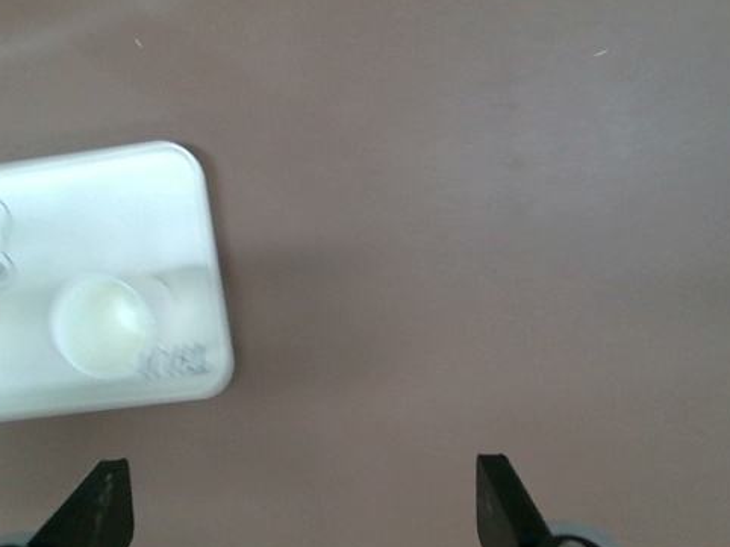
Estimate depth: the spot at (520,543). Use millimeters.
About 116 mm from the camera.
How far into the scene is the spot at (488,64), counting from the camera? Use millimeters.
I'd estimate 473 mm.
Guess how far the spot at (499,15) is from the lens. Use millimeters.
Close to 468 mm.
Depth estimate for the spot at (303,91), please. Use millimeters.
Looks like 482 mm.
